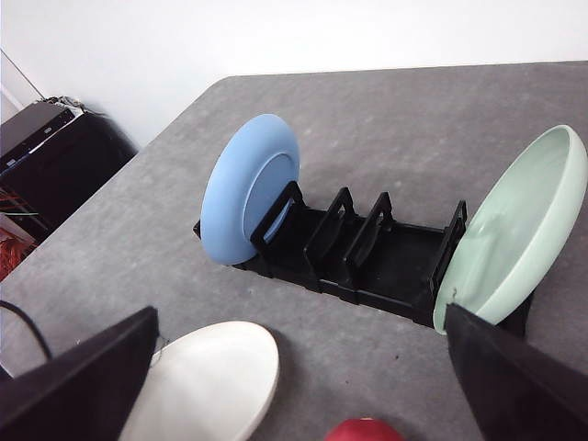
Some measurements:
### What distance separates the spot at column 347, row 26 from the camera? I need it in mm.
I'd estimate 791 mm.

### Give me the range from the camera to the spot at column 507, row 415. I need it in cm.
Roughly 9.0 cm.

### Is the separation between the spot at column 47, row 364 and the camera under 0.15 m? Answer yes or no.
Yes

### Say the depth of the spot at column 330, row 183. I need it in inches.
Estimated at 25.3 in.

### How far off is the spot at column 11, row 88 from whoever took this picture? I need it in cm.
Approximately 202.8 cm.

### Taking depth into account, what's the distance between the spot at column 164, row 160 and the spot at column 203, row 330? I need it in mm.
Roughly 500 mm in a straight line.

